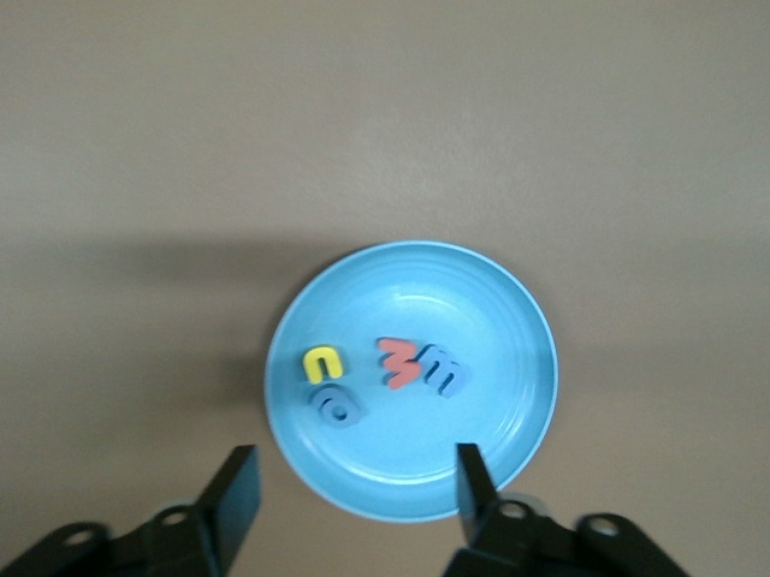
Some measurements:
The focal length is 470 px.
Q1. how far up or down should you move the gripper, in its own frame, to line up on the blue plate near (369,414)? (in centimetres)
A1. 4.8 down

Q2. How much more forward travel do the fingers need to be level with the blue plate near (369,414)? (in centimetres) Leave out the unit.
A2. 16.5

